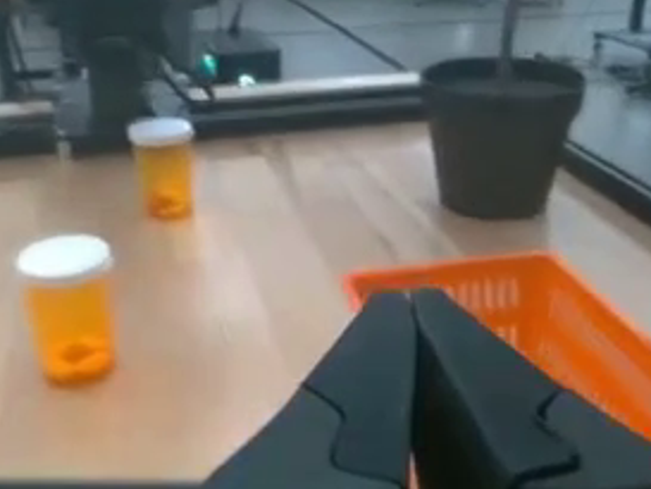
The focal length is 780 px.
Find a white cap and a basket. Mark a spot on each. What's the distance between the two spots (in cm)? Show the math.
White cap: pixel (67, 258), depth: about 38.0 cm
Basket: pixel (523, 292), depth: about 39.6 cm
Offset across the image: about 22.8 cm
Depth offset = 39.6 - 38.0 = 1.6 cm
Distance = sqrt(offset across the image^2 + depth offset^2) = sqrt(22.8^2 + 1.6^2) = 22.9 cm
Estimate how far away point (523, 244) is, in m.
0.526
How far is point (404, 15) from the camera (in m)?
4.367
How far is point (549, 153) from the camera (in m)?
0.545
